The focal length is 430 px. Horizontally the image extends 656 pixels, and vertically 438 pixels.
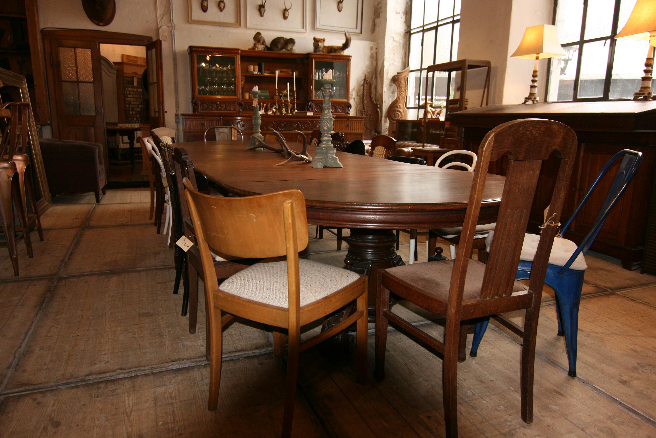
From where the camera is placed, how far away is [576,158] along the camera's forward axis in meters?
3.27

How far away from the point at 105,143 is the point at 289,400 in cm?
664

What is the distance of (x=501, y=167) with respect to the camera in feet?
13.2

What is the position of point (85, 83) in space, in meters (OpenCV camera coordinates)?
(-3.66, -2.04, 6.47)

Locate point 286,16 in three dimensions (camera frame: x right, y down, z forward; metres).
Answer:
(-0.71, -3.50, 7.41)

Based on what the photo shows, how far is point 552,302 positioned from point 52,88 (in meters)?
7.09

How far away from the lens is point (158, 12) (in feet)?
22.1

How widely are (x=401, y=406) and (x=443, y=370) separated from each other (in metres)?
0.30

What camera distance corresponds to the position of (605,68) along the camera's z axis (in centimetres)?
449

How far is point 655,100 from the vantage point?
3.08 metres

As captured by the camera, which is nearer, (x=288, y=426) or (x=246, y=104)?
(x=288, y=426)

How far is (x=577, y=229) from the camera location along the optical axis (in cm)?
331

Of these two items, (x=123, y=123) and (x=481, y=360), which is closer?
(x=481, y=360)

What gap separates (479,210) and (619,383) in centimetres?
110

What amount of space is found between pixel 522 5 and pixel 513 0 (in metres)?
0.13

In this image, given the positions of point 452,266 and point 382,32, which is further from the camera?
point 382,32

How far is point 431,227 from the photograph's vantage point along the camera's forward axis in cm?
142

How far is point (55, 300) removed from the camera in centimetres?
237

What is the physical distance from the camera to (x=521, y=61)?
5238mm

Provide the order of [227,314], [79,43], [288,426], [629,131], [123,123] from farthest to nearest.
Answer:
[123,123], [79,43], [629,131], [227,314], [288,426]

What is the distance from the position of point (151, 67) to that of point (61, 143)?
223 cm

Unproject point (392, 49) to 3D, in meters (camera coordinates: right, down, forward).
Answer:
(1.21, -3.14, 7.96)

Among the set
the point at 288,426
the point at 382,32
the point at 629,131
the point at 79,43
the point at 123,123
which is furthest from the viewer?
the point at 123,123
